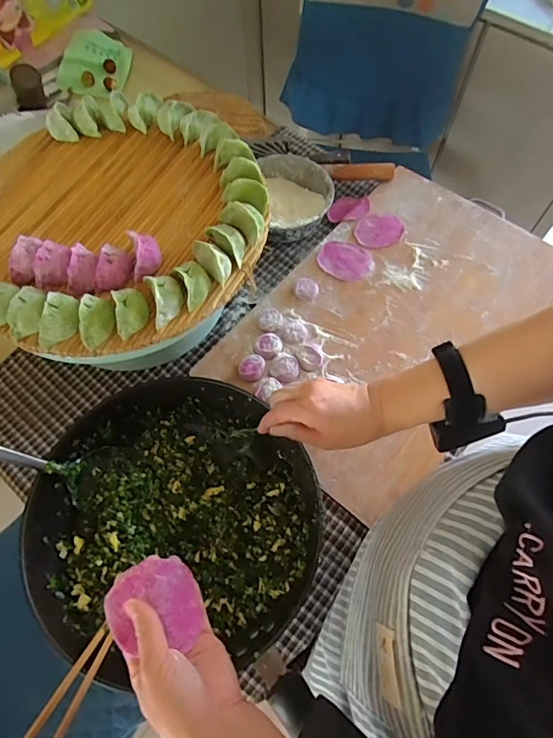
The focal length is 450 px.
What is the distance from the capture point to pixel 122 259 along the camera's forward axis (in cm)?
51.5

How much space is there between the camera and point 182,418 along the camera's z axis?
59.7 cm

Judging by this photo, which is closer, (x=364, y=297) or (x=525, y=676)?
(x=525, y=676)

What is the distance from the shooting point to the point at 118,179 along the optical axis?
60.5 centimetres

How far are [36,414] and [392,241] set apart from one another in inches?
24.31

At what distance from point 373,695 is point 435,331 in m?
0.473

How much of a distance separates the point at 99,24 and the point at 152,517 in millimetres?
1056

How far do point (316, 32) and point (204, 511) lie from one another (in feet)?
3.826

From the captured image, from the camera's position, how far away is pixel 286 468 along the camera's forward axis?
0.557m

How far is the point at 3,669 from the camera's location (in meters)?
0.785

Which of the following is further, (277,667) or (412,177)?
(412,177)

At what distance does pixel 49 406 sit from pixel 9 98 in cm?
65.5

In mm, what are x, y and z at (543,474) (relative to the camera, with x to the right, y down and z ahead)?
(155, 61, 260)

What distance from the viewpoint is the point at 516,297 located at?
2.241ft

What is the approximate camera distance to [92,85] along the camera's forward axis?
37.19 inches

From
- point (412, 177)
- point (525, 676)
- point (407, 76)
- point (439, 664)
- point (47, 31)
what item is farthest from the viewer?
point (407, 76)

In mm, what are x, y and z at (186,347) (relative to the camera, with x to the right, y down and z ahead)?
(-137, -32, 683)

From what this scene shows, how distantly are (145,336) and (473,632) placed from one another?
0.403 meters

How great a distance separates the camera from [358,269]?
2.365ft

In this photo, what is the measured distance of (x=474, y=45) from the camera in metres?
1.046

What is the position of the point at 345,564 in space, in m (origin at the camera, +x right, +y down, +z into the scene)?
(0.086, 0.245, 0.560)

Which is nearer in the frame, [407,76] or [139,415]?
[139,415]

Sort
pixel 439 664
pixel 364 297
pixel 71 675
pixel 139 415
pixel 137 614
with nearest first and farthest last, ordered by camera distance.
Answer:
pixel 439 664 → pixel 137 614 → pixel 71 675 → pixel 139 415 → pixel 364 297
